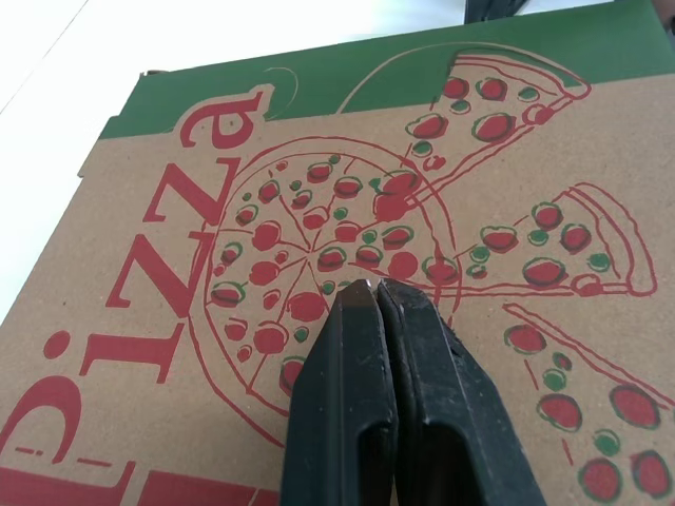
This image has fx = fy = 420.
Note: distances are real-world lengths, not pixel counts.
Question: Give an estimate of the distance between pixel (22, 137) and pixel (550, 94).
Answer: Around 0.279 metres.

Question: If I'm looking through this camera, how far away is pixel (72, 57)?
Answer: Around 0.281 metres.

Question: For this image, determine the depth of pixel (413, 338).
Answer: Around 0.073 metres.

